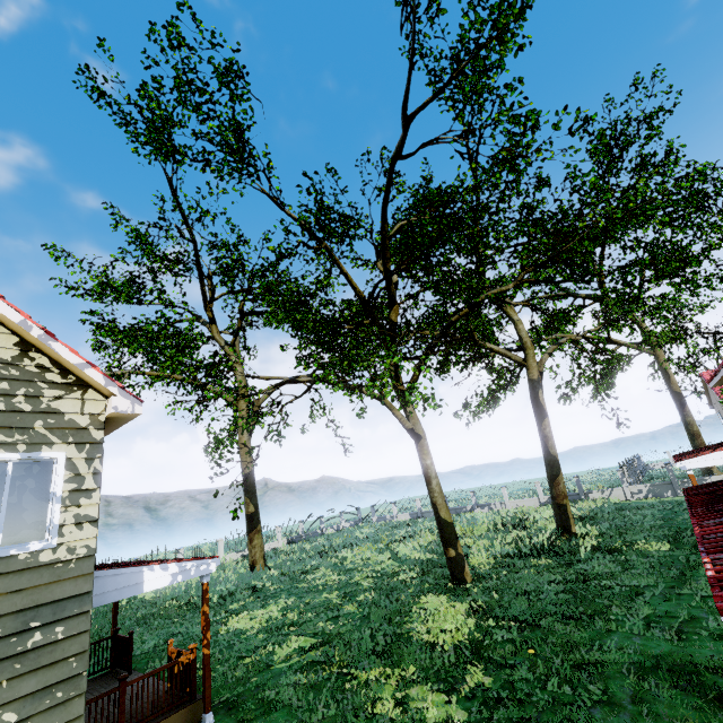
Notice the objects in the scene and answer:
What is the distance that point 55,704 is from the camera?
16.0 feet

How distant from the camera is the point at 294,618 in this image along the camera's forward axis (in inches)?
546

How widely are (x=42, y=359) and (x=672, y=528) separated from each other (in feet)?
78.2

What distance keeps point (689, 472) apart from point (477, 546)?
35.5 feet

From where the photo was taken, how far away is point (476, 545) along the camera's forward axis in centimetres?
2012

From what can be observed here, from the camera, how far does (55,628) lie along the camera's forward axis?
5.09 m

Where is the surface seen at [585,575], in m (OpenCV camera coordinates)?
(7.70, 7.35, 12.41)

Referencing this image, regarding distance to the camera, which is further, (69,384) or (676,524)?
(676,524)

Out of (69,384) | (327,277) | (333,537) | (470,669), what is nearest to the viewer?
(69,384)

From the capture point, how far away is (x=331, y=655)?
9.85 metres

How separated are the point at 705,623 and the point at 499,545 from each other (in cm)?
1179

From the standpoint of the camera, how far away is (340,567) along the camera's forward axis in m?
21.8

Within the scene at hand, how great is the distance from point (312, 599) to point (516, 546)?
34.4ft

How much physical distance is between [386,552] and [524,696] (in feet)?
51.9

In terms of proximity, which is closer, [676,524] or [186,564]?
[186,564]

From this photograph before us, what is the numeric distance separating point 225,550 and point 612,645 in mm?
40756

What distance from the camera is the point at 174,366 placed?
1547 cm

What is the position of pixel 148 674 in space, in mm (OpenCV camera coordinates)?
(-4512, 6643, 7660)

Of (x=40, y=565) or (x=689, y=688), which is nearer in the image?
(x=40, y=565)

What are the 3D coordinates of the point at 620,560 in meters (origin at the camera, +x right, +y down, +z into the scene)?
(9.54, 7.33, 13.30)

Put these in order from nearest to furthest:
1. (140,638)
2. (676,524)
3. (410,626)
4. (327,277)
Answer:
(410,626), (140,638), (676,524), (327,277)

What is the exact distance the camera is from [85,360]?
623 cm

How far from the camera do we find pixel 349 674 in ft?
28.9
